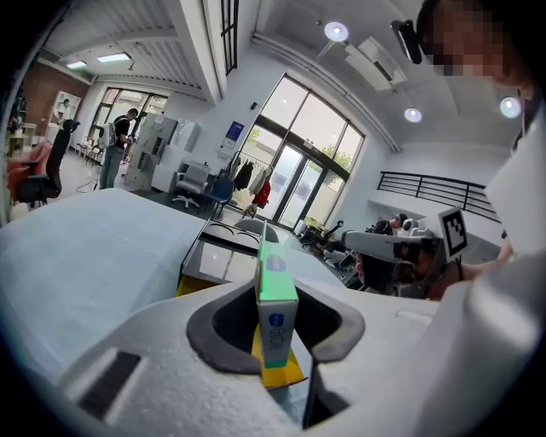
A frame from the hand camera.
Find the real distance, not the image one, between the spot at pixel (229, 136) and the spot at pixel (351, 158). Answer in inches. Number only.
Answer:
161.3
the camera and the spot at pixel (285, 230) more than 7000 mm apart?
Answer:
no
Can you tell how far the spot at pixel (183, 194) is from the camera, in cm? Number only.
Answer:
258.0
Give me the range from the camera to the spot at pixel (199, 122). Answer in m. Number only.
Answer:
2.528
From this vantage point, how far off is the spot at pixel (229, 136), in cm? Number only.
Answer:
281.3
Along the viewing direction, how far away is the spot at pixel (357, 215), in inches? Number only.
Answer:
168.8
